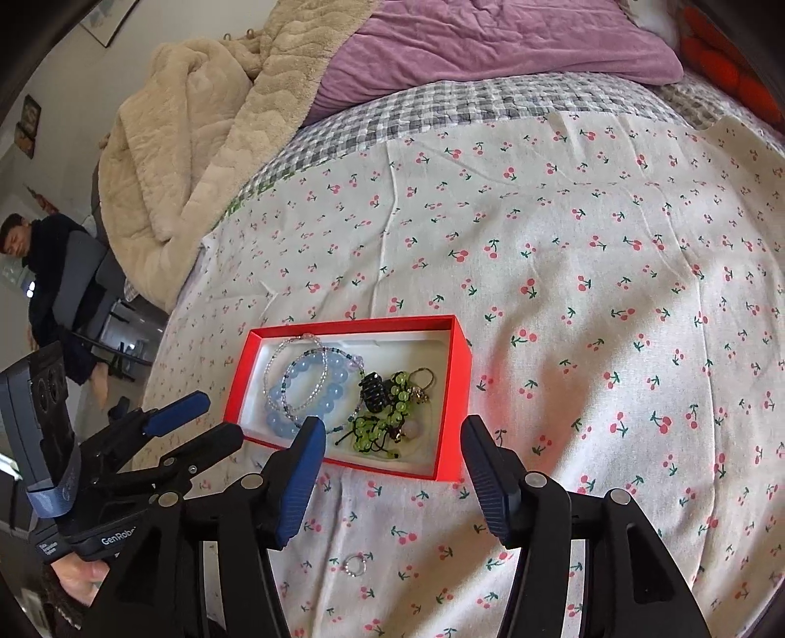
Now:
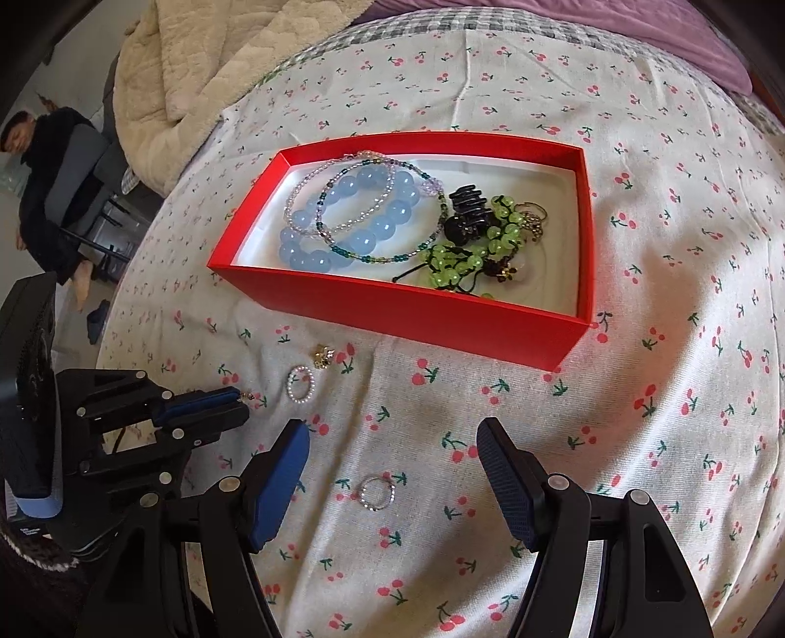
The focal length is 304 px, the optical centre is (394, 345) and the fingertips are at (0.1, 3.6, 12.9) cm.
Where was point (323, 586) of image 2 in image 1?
[330, 626]
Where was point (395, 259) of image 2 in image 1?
[334, 430]
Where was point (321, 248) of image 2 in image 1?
[291, 422]
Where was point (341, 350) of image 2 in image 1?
[322, 475]
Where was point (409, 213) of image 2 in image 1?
[341, 390]
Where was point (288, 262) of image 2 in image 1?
[273, 429]
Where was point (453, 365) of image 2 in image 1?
[391, 484]
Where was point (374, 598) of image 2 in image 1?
[363, 631]
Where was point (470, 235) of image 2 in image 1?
[377, 410]
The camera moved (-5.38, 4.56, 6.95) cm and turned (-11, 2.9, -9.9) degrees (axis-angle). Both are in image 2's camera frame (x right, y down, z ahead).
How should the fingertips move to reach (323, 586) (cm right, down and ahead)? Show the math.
Same point in image 1: (330, 626)
Lens distortion: too large to triangulate
Depth by eye ~ 11.8 cm
Right of the camera ~ -3.7 cm
Down from the camera ~ 12.6 cm
From the fingertips = (right, down, depth) - fingertips = (-3.7, 12.6, 11.8) - (0.1, 3.6, 12.9) = (-3.8, 9.0, -1.1) cm
Would closing now pinch that exact spot? no
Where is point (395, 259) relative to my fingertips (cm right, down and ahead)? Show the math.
Same point in image 1: (334, 430)
Lens distortion: small
With the camera's turn undone = (334, 430) rotated by (11, -2.9, 9.9) degrees = (311, 358)
Parallax in y = 358 - 259 = 99 px
Pixels from centre = 358 - 345 = 13 px
Depth = (focal length * move down - pixels from centre * move ahead) / parallax = (304 * 4.56 - 13 * 6.95) / 99 = (1386.24 - 90.35) / 99 = 1295.89 / 99 = 13.1 cm
Right of the camera = (x - centre x) * depth / focal length = (395 - 394) * 13.1 / 304 = 0.0 cm
Down from the camera = (y - centre y) * depth / focal length = (259 - 345) * 13.1 / 304 = -3.7 cm
From the fingertips = (right, down, depth) - fingertips = (0.0, -3.7, 13.1) - (0.1, 3.6, 12.9) = (-0.1, -7.3, 0.2) cm
Would closing now pinch that exact spot? no
